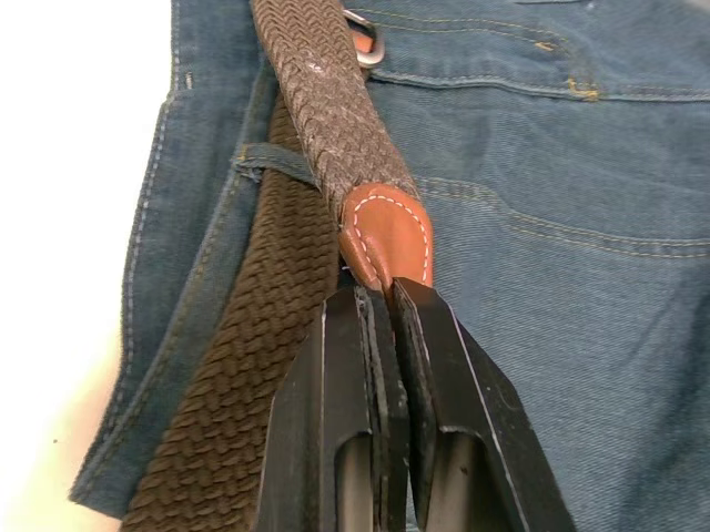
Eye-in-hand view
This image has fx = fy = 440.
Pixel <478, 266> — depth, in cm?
16.0 cm from the camera.

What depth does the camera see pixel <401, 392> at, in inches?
It's 2.5 in away.

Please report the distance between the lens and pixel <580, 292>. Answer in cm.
Maybe 16.8 cm.

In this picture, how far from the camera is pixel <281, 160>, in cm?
The camera is 15.3 cm from pixel <281, 160>.

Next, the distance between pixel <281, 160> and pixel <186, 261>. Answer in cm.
4.7 cm

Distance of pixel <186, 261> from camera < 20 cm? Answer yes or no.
yes

